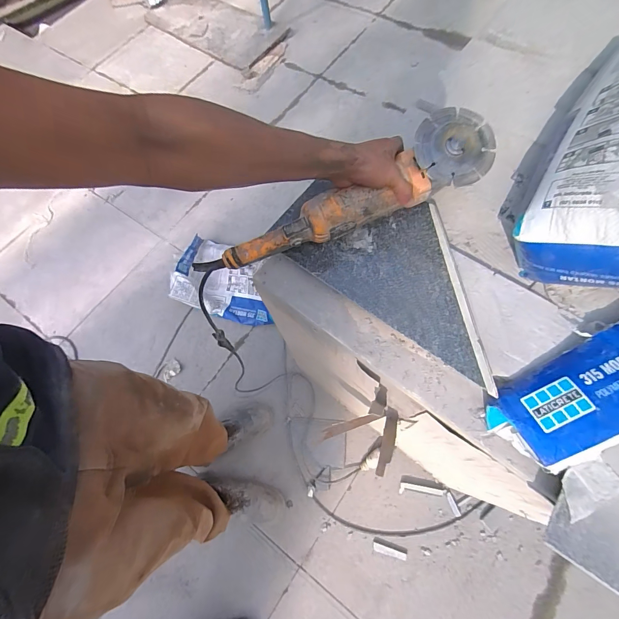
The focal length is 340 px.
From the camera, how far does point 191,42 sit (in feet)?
6.643

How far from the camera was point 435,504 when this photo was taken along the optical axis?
102.7 cm

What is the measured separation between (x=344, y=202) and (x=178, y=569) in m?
1.175

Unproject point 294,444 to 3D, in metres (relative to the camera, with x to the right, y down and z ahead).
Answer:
(-0.048, 0.449, 1.130)

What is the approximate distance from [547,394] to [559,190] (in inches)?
9.69

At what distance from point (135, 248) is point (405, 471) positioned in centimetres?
137.5

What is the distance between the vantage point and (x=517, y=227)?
0.431 metres

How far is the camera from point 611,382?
1.262ft

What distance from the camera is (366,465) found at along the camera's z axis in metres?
1.073

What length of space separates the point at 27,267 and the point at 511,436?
1889 millimetres

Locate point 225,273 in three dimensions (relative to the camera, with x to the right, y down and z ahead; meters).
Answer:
(-0.328, -0.139, 1.316)

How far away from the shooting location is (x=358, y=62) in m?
1.670

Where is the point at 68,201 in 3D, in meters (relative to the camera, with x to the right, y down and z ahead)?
(-1.158, -0.517, 1.628)

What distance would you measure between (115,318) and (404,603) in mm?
1398

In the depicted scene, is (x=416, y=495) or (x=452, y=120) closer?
(x=452, y=120)

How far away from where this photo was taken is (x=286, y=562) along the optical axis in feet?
3.307

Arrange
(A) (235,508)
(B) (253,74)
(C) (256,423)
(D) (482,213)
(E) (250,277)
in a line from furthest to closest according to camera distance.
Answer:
(B) (253,74) > (E) (250,277) > (C) (256,423) > (A) (235,508) > (D) (482,213)

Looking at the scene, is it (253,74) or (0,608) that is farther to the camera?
(253,74)

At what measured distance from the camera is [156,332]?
4.462 ft

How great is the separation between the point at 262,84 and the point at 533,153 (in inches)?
67.34

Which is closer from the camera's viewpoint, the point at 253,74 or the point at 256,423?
the point at 256,423

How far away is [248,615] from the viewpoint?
38.12 inches

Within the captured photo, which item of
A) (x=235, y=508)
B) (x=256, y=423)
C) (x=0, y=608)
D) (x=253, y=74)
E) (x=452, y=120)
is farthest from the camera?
(x=253, y=74)
